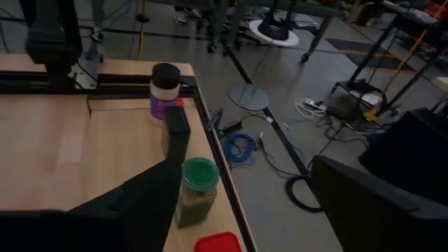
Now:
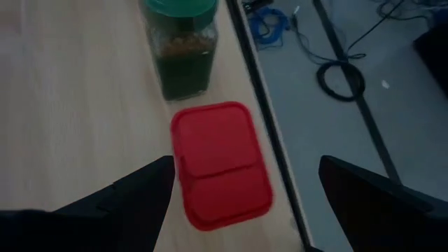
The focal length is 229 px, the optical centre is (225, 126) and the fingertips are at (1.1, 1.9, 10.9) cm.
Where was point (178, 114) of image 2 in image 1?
[197, 242]
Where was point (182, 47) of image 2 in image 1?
[198, 202]
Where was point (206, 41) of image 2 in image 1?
[210, 196]
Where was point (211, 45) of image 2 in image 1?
[212, 198]
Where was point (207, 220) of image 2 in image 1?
out of view
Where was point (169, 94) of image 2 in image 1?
[181, 224]
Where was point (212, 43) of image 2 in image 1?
[213, 197]
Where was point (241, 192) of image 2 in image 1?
out of view
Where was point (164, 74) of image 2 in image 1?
[184, 214]
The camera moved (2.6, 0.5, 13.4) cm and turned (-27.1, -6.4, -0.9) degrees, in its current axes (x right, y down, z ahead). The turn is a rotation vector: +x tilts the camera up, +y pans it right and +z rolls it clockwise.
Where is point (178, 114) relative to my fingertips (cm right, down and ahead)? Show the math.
In image 1: (197, 242)
Lens distortion: small
With the camera's turn undone = (197, 242) rotated by (27.1, 6.4, 0.9) degrees = (224, 124)
Disparity in x = 224 - 178 = 46 px
Pixels from centre = 224 - 225 = -1 px
Depth = (focal length * move right - pixels from centre * move ahead) / disparity = (229 * 2.6 - (-1) * 13.4) / 46 = (595.4 - (-13.4)) / 46 = 608.8 / 46 = 13.2 cm
Right of the camera = (x - centre x) * depth / focal length = (178 - 225) * 13.2 / 229 = -2.7 cm
Down from the camera = (y - centre y) * depth / focal length = (114 - 126) * 13.2 / 229 = -0.7 cm
Offset = (right, down, depth) - fingertips = (-2.7, -0.7, 13.2) - (1.1, 1.9, 10.9) = (-3.8, -2.6, 2.3) cm
If I closed now, would that point be between the fingertips? no
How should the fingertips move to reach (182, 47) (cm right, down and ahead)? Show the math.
In image 1: (198, 202)
Lens distortion: small
With the camera's turn undone = (198, 202) rotated by (27.1, 6.4, 0.9) degrees = (224, 90)
Disparity in y = 90 - 47 = 43 px
Pixels from centre = 90 - 126 = -36 px
Depth = (focal length * move down - pixels from centre * move ahead) / disparity = (229 * 0.5 - (-36) * 13.4) / 43 = (114.5 - (-482.4)) / 43 = 596.9 / 43 = 13.9 cm
Right of the camera = (x - centre x) * depth / focal length = (182 - 225) * 13.9 / 229 = -2.6 cm
Down from the camera = (y - centre y) * depth / focal length = (47 - 126) * 13.9 / 229 = -4.8 cm
Offset = (right, down, depth) - fingertips = (-2.6, -4.8, 13.9) - (1.1, 1.9, 10.9) = (-3.7, -6.7, 3.0) cm
If I closed now, would that point be between the fingertips? no
